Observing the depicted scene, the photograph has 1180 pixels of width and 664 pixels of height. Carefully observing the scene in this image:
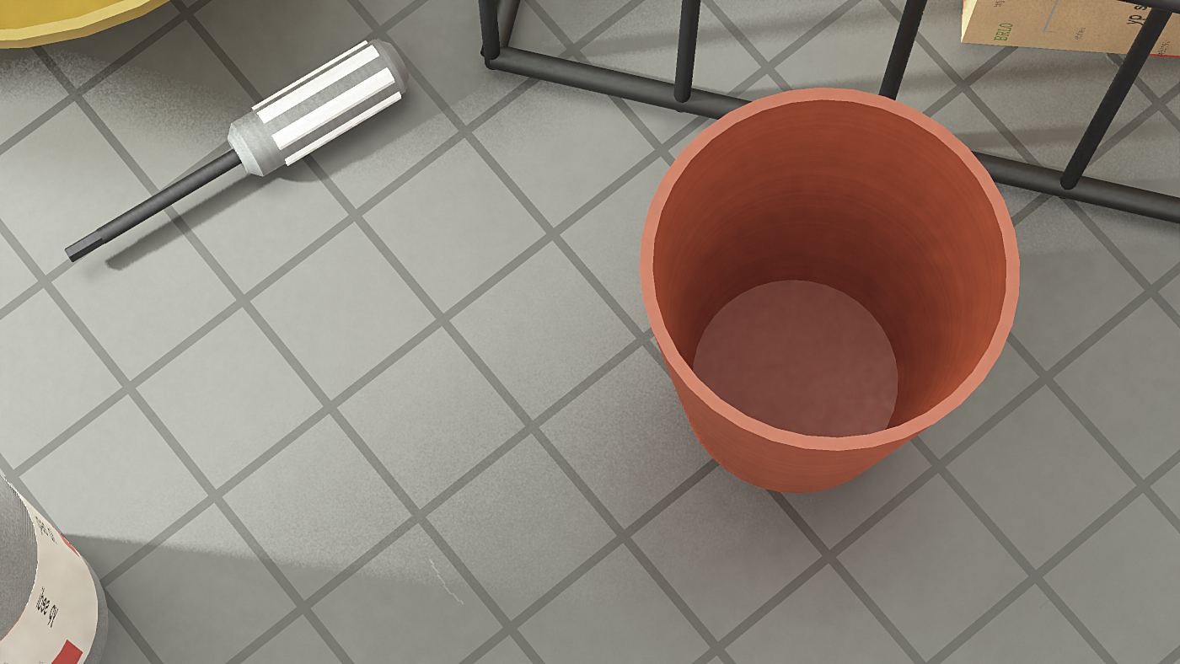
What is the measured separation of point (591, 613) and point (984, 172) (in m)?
0.16

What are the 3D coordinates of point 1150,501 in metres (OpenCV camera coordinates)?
(0.147, 0.045, 0.668)

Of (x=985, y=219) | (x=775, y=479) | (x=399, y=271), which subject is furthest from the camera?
(x=399, y=271)

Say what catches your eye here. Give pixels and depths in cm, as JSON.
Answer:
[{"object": "screwdriver", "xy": [284, 128], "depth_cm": 67.8}]

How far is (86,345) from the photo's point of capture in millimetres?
679

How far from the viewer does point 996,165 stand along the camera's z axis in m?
0.69

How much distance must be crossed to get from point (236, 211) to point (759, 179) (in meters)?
0.15

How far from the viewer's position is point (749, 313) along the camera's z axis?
677mm

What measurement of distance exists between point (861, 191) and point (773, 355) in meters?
0.07

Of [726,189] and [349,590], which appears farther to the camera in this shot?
[349,590]

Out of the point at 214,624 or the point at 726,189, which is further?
the point at 214,624

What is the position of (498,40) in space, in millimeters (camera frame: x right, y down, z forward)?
(-25, -78, 684)

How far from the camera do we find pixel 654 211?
0.58 metres

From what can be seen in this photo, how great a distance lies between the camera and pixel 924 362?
64.5 cm

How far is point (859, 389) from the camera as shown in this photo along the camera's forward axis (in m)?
0.67

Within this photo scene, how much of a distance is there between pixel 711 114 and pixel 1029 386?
11.2cm

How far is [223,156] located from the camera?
2.238ft

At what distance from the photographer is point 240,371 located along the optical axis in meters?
0.68
